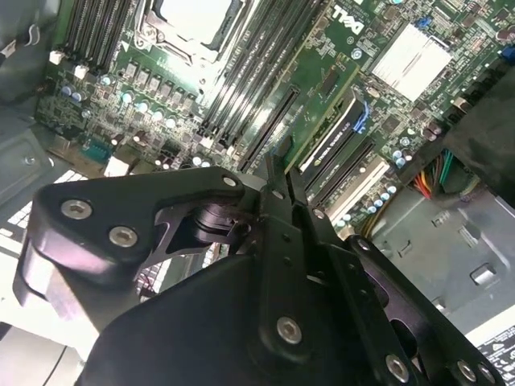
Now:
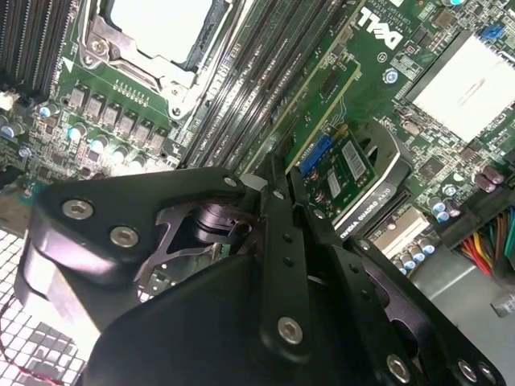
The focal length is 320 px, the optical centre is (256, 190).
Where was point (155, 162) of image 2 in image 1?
[184, 121]
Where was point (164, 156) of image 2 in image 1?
[192, 116]
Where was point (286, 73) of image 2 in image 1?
[282, 52]
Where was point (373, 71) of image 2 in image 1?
[344, 50]
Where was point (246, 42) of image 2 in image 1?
[254, 29]
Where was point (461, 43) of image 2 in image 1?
[402, 29]
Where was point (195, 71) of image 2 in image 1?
[217, 50]
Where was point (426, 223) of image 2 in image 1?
[387, 166]
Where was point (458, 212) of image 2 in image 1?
[411, 157]
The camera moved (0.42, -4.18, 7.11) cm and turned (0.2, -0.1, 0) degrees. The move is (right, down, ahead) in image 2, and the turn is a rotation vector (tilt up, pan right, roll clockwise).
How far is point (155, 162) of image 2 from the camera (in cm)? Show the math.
Match in image 1: (184, 121)
Lens distortion: small
Corrected for the turn = (184, 121) rotated by (-0.2, 0.1, 0) degrees = (185, 122)
Disparity in y = 122 - 162 = -40 px
Pixels from centre = 122 - 190 = -68 px
Depth = (focal length * move down - pixels from centre * move ahead) / disparity = (320 * (-4.18) - (-68) * 7.11) / (-40) = (-1337.6 - (-483.48)) / (-40) = -854.12 / (-40) = 21.4 cm
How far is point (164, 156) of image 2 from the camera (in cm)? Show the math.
Match in image 1: (192, 116)
Lens distortion: small
Corrected for the turn = (192, 116) rotated by (-0.2, 0.1, 0) degrees = (193, 117)
Disparity in y = 117 - 156 = -39 px
Pixels from centre = 117 - 190 = -73 px
Depth = (focal length * move down - pixels from centre * move ahead) / disparity = (320 * (-4.18) - (-73) * 7.11) / (-39) = (-1337.6 - (-519.03)) / (-39) = -818.57 / (-39) = 21.0 cm
